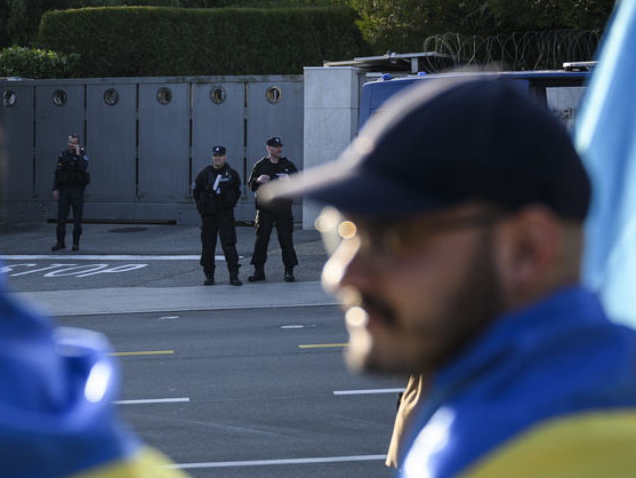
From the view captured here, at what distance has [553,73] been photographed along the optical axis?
2114 centimetres

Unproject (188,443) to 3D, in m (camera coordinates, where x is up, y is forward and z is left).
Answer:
(-1.33, 9.24, 0.84)

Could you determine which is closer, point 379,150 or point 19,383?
point 19,383

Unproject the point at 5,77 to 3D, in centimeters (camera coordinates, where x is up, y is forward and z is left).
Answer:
(318, 2761, 615)

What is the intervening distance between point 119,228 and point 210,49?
5.60 meters

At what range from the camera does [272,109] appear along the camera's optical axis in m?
25.8

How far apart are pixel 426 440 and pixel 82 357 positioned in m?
0.39

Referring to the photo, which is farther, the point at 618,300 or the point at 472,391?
the point at 618,300

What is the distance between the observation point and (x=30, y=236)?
2546 cm

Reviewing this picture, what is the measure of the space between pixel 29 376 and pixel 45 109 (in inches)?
1045

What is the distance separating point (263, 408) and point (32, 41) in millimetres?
21461

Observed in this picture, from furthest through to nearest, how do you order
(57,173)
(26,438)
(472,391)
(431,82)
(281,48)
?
(281,48) → (57,173) → (431,82) → (472,391) → (26,438)

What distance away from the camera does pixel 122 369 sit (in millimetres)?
12593

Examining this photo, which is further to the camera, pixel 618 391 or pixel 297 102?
pixel 297 102

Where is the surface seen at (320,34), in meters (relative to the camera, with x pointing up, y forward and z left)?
(4.40, 30.69, -0.04)

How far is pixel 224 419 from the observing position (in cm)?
1003

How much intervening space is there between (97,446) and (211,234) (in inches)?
696

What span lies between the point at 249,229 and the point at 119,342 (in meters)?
11.0

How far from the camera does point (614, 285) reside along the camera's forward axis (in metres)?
3.01

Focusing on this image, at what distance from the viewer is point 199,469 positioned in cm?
840

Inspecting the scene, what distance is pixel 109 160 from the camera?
2706 cm

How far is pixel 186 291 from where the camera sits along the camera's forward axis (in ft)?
60.0

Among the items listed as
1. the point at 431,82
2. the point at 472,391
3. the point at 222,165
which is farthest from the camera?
the point at 222,165
